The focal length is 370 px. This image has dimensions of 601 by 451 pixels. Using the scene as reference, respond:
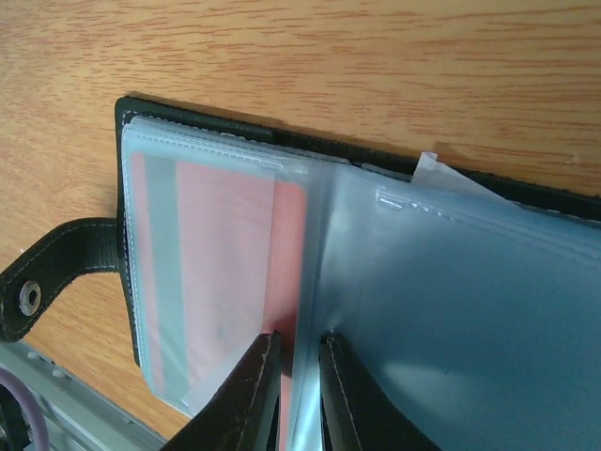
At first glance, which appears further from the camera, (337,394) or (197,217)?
(197,217)

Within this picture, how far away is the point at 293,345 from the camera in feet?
0.297

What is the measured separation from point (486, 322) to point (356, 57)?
56mm

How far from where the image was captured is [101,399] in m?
0.215

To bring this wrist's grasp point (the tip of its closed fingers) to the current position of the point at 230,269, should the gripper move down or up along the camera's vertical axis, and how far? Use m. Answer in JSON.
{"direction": "up", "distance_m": 0.022}

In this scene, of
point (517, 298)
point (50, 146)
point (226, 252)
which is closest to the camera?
point (517, 298)

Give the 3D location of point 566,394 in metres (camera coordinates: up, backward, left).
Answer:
(-0.029, -0.062, -0.046)

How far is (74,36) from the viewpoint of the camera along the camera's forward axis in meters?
0.115

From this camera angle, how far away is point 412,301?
0.238ft

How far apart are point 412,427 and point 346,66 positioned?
6.6cm

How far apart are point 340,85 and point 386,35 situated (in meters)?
0.013

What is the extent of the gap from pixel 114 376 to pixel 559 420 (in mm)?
172

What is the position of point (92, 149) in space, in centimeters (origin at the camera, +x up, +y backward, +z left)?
(2.5, -12.7, 7.1)

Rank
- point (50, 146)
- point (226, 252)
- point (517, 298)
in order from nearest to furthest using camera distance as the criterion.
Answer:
point (517, 298) → point (226, 252) → point (50, 146)

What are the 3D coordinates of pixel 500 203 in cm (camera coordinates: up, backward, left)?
(0.3, -6.2, -3.4)

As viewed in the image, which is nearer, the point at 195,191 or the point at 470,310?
the point at 470,310

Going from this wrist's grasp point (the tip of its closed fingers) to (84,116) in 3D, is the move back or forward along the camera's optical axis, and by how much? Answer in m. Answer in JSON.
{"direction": "forward", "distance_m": 0.029}

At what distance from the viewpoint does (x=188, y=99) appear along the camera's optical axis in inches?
3.89

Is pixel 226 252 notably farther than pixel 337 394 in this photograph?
Yes

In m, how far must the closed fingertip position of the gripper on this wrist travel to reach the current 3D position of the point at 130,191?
0.065

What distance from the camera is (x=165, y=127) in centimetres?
9.6

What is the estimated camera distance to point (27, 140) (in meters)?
0.146

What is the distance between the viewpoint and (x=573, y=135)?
2.37 inches

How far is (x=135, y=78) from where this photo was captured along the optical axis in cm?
10.6

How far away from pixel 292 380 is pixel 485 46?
8.5cm

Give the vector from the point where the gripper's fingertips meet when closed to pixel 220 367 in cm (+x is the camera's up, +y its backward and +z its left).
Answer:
(-0.8, -1.1, 2.3)

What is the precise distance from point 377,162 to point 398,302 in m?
0.029
